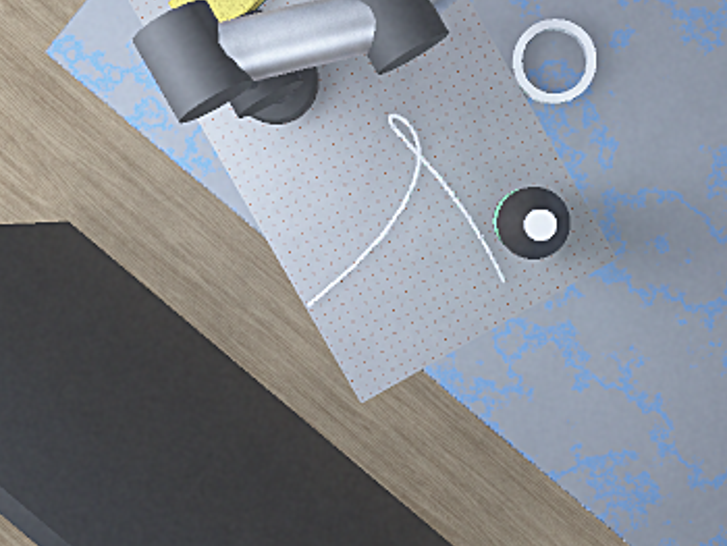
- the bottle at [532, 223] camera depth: 4.1 ft.
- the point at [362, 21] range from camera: 3.9 ft.
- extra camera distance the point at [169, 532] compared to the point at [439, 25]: 0.6 ft.
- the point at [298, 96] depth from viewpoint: 5.0 ft.
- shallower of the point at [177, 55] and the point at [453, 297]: The point at [177, 55].
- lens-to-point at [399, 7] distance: 3.9 ft.
